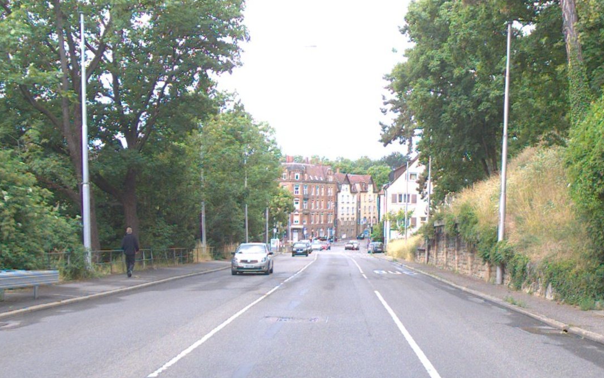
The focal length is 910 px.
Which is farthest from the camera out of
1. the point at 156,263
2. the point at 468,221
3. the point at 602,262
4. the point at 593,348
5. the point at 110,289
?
the point at 156,263

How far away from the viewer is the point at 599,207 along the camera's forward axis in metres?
19.9

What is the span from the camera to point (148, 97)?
4731cm

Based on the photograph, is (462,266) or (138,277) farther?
(462,266)

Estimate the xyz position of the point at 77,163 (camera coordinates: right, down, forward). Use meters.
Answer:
(-8.74, -0.94, 36.15)

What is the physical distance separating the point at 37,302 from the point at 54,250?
9.69m

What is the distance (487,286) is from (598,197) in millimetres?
11736

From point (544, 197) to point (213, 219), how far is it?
36.6 m

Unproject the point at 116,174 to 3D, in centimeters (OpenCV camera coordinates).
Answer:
(-833, -58, 4155)

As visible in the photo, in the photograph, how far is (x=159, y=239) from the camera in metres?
45.9

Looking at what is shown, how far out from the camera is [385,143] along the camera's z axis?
7722 centimetres

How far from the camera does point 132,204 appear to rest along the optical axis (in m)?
43.4

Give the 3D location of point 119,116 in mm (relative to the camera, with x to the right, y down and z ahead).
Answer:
(-8688, -3273, 44205)

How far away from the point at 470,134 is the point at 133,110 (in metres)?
20.0

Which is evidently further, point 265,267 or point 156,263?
point 156,263

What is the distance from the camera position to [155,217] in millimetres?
49183

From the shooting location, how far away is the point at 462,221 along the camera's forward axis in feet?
136

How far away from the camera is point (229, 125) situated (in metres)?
71.0

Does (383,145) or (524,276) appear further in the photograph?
(383,145)

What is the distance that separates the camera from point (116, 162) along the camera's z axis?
41.6 meters

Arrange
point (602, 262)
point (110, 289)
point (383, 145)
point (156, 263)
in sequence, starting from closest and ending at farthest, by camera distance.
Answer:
point (602, 262), point (110, 289), point (156, 263), point (383, 145)

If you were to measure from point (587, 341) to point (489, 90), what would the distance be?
34992 mm

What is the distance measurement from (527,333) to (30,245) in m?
14.9
